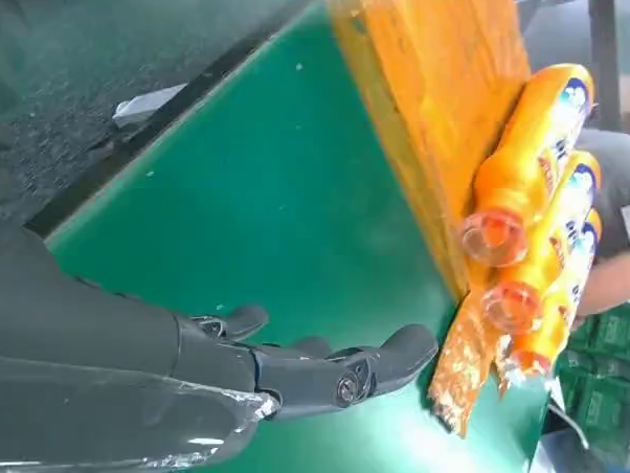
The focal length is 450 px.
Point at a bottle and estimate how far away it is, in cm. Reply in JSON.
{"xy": [519, 174], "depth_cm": 44.7}
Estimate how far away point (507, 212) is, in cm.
43.5
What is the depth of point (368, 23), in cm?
31.5
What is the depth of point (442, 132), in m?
0.415
